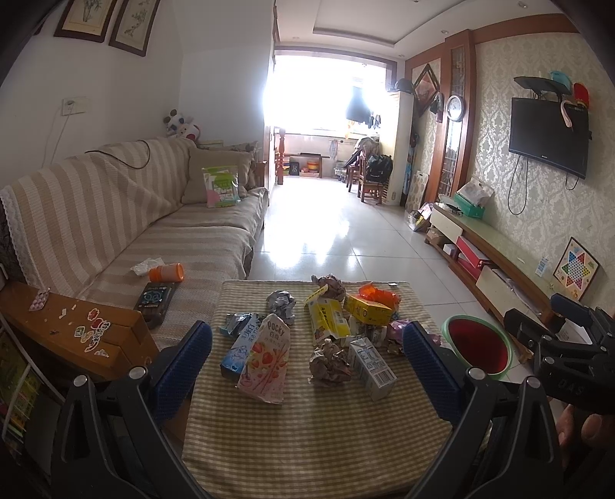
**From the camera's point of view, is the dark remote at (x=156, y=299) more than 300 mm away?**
Yes

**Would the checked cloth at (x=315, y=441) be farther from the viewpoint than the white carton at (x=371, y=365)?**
No

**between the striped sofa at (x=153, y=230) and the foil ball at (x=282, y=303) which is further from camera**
The striped sofa

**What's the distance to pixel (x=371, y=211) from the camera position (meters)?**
2.808 m

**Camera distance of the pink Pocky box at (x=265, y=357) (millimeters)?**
363 mm

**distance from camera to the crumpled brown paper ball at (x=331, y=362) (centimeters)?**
36.1 cm

